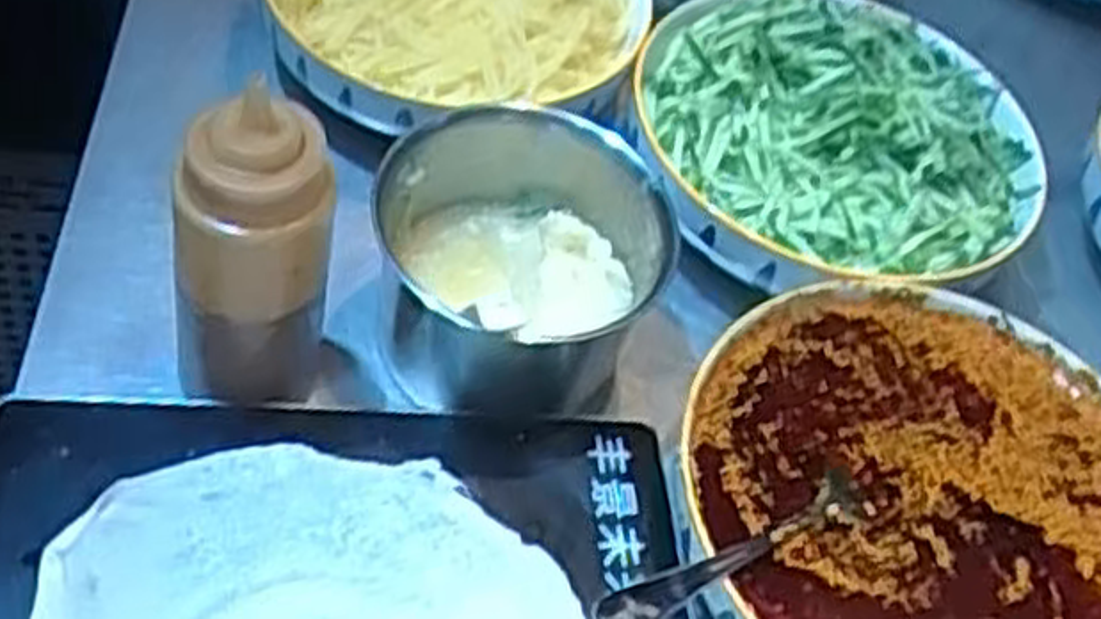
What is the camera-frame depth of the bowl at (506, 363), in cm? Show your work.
Opposite edges: (523, 106), (523, 419)
True size across the line of sight ≈ 14.8 cm
Size in pixels = 419 − 106 = 313 px
Focal length ≈ 1300 px
Distance from the camera = focal length × true size ÷ size in pixels = 1300 × 14.8 ÷ 313 = 61.5 cm
